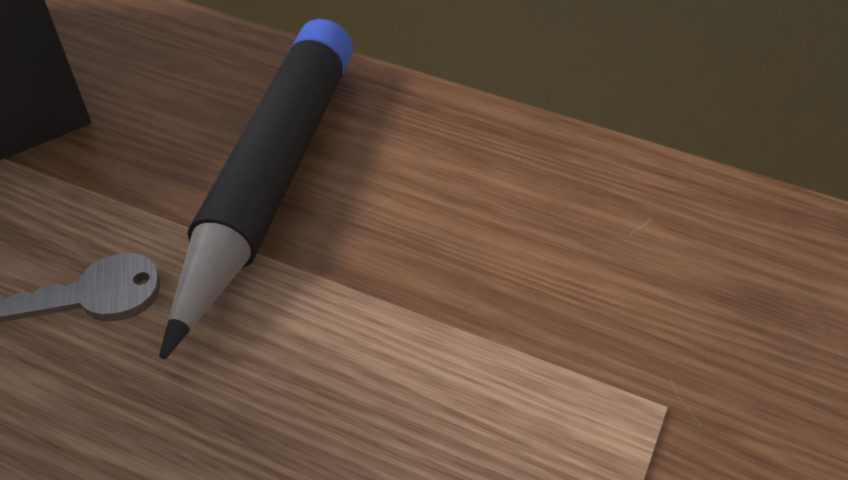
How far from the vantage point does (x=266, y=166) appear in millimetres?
215

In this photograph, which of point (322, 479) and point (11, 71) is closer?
point (322, 479)

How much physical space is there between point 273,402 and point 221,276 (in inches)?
1.27

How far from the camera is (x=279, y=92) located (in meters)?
0.23

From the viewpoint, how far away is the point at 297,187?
234 mm

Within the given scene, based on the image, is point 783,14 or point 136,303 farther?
point 783,14

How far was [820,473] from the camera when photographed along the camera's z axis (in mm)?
175

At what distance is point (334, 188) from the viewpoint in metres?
0.23

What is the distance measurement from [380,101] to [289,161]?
0.05 metres

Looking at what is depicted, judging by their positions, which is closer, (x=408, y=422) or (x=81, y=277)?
(x=408, y=422)

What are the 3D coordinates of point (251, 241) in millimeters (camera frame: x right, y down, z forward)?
(-41, 0, 204)

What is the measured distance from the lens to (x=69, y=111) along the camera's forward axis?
244 mm

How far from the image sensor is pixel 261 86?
0.868 ft

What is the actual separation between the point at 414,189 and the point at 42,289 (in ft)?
0.32

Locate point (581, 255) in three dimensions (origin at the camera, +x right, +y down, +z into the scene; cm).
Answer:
(4.0, 0.4, 21.6)

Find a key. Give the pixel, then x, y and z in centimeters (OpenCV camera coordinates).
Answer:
(93, 292), at (-7.9, 1.3, 20.5)

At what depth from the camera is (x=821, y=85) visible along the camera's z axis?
1.29m

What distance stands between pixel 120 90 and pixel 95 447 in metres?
0.12
